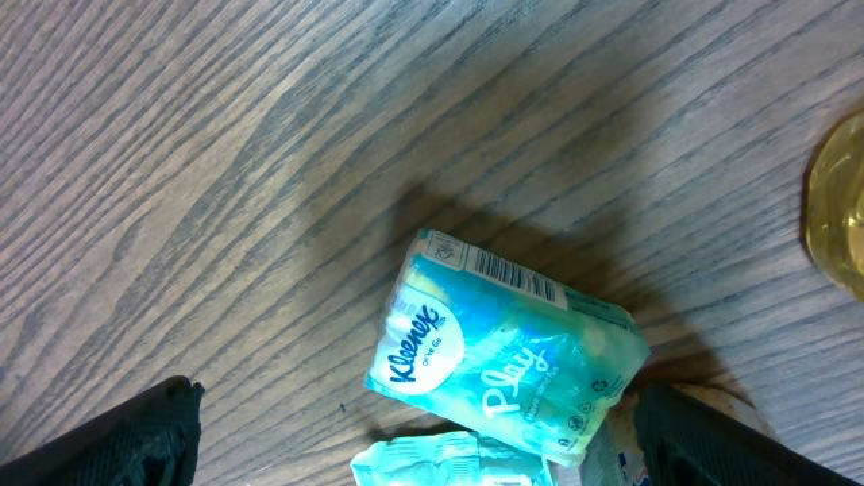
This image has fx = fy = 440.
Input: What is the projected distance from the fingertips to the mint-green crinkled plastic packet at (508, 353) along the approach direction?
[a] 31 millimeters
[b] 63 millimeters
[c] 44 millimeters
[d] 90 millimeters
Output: a
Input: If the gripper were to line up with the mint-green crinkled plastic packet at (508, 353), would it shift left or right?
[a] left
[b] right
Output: b
